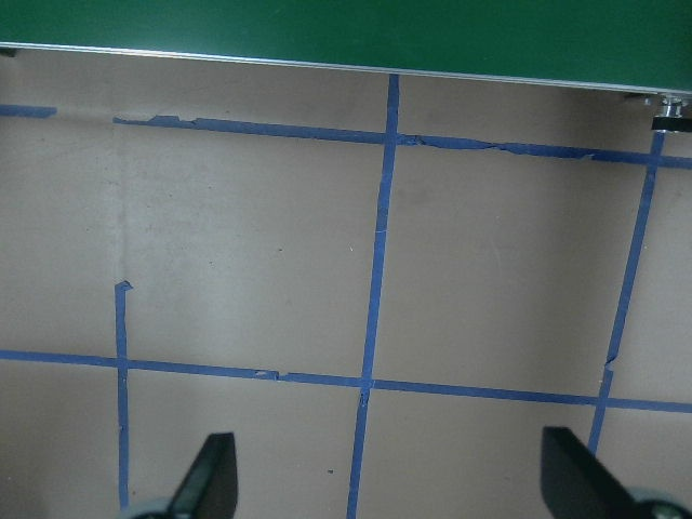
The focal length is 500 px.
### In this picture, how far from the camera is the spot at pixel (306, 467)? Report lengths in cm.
52.7 centimetres, roughly.

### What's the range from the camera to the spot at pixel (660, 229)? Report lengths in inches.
The camera is 18.3 inches from the spot at pixel (660, 229).

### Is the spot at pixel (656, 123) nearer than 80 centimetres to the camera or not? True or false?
True.

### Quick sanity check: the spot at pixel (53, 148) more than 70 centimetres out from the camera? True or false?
False.

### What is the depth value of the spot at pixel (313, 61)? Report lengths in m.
I'd say 0.365 metres.

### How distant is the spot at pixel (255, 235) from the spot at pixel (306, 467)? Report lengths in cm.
Estimated: 25.3 centimetres.

